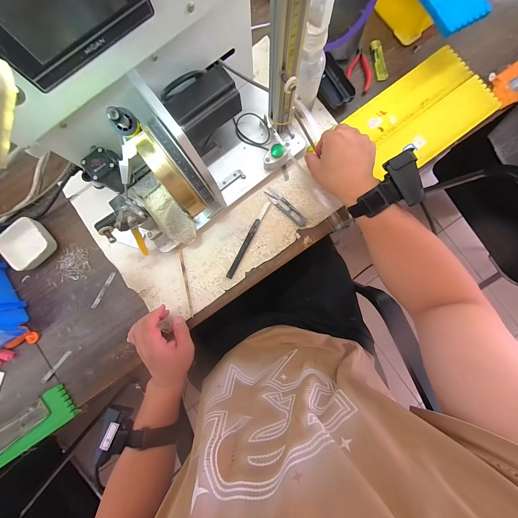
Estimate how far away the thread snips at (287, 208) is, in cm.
42.9
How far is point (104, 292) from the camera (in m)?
0.435
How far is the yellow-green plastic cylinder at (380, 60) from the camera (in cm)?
44.4
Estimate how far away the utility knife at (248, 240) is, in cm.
43.0
